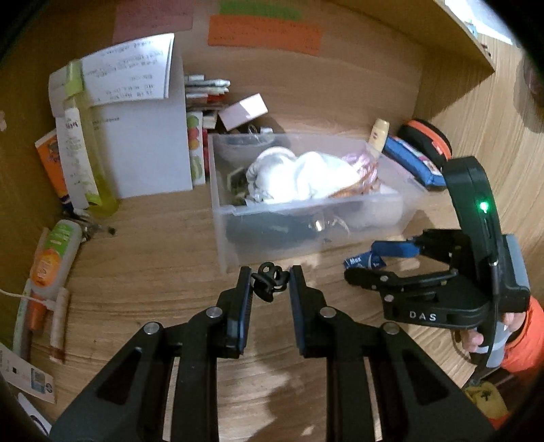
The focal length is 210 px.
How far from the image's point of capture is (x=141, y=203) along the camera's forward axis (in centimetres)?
25.6

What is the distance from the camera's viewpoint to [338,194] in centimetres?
16.9

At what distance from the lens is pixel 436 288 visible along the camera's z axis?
0.355 feet

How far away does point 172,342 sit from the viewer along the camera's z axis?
63mm

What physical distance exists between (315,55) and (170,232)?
395 mm

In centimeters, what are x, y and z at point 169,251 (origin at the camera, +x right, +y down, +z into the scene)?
(-10.9, 3.3, 20.3)

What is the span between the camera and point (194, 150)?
0.27 metres

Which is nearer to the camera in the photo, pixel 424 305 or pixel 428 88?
pixel 424 305

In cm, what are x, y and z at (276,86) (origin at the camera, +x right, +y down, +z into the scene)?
(1.0, -25.0, 33.3)

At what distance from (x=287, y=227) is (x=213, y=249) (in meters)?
0.09

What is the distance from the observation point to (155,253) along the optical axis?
0.20 m

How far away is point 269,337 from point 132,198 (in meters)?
0.27

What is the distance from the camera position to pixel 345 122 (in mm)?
419

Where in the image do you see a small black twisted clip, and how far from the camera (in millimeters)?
(269, 277), 116 millimeters

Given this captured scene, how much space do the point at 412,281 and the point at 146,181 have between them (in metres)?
0.33

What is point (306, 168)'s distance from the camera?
0.587 feet

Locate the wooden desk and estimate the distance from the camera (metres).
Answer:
(143,245), 0.204 metres

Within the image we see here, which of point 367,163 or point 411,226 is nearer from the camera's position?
point 367,163

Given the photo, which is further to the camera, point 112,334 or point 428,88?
point 428,88
